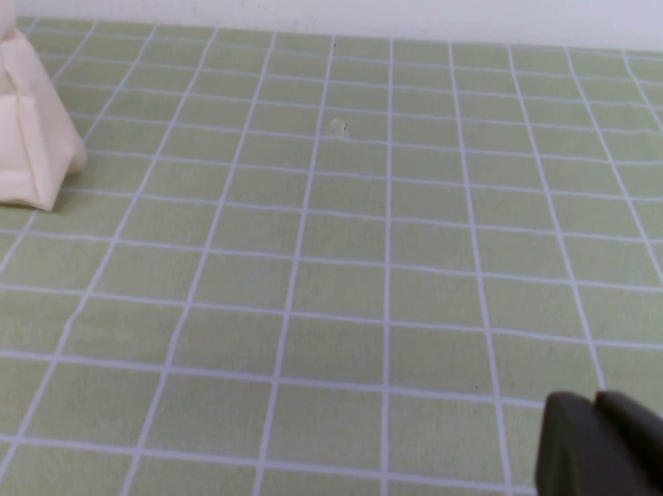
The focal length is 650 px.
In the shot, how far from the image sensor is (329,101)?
564 mm

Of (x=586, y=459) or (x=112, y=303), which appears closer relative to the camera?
(x=586, y=459)

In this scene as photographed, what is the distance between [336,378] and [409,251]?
114mm

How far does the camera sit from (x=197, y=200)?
0.449 m

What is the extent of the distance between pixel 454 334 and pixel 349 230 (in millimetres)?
105

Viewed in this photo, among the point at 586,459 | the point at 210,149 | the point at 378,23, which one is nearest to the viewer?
the point at 586,459

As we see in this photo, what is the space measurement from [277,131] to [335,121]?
0.050 metres

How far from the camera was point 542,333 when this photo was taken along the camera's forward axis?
373 mm

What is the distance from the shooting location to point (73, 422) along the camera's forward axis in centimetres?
31.3

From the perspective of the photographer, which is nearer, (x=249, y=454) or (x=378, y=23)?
(x=249, y=454)

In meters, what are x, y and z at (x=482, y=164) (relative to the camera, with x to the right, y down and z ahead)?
(0.116, -0.064, 0.503)

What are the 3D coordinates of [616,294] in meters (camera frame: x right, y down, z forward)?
(0.174, 0.028, 0.402)

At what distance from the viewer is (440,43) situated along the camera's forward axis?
66.4cm

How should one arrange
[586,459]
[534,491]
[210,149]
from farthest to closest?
[210,149] > [534,491] > [586,459]

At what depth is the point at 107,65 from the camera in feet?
1.925

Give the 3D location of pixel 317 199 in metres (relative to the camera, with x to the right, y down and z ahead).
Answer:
(-0.010, -0.034, 0.457)

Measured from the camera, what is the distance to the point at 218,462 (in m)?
0.301

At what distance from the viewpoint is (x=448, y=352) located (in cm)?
35.8

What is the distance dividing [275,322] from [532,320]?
0.491 ft

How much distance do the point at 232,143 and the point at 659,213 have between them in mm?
317

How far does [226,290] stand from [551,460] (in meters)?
0.292

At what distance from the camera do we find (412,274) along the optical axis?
40.4cm

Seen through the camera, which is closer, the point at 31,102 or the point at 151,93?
the point at 31,102
